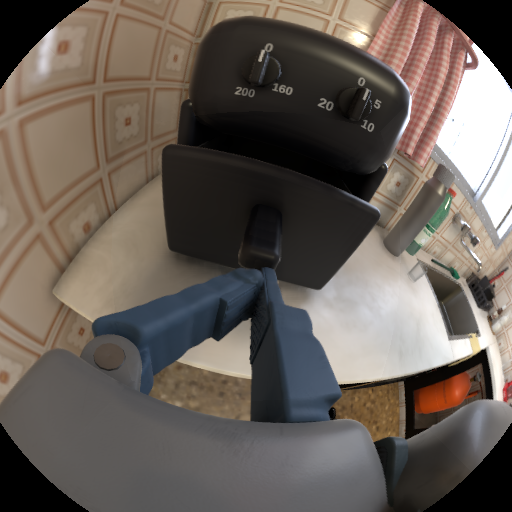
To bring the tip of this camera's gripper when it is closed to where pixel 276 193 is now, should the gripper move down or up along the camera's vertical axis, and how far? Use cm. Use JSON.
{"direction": "up", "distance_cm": 8.2}

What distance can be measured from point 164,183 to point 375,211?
232 mm

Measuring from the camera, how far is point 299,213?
7.16 inches

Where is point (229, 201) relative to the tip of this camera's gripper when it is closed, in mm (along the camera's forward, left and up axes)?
(40, 27, 78)

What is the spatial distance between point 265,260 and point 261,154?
302mm

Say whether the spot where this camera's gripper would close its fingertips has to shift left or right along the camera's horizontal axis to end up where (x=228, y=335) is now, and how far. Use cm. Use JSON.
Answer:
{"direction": "left", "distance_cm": 3.4}

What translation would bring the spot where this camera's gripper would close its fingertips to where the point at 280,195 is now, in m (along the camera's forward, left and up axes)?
(0.027, -0.024, 0.081)

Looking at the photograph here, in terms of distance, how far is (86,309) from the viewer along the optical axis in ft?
0.555

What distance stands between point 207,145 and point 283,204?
0.474ft

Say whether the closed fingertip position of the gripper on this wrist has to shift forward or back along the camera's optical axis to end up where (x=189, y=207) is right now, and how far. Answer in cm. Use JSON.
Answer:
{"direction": "forward", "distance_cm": 5.0}

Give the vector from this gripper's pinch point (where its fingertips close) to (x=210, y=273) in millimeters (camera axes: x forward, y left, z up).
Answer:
(125, 68, -4)

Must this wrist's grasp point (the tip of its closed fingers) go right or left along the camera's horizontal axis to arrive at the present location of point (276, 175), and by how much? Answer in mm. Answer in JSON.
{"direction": "right", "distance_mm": 19}

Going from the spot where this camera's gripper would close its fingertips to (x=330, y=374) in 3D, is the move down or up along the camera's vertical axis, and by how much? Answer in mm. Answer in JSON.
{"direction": "down", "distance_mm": 17}

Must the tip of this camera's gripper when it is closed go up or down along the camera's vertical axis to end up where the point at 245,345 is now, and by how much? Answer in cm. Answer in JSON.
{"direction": "down", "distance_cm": 8.9}

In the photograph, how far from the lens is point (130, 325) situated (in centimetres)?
4.7

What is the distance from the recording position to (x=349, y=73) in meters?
0.092

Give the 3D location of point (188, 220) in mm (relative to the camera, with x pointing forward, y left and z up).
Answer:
(207, 81, 42)

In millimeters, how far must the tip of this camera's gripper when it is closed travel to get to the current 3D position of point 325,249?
112

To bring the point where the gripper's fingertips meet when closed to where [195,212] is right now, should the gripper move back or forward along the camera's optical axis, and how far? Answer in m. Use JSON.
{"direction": "forward", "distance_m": 0.055}

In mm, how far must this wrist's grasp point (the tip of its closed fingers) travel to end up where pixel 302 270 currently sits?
119
